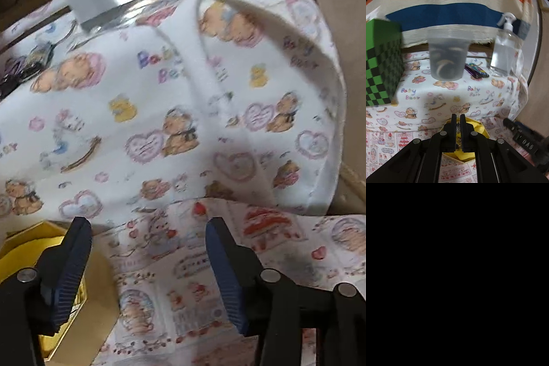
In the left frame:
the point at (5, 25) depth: 20.1 centimetres.
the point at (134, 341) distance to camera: 15.5 centimetres.
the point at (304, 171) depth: 25.4 centimetres.
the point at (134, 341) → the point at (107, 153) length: 13.1 centimetres.
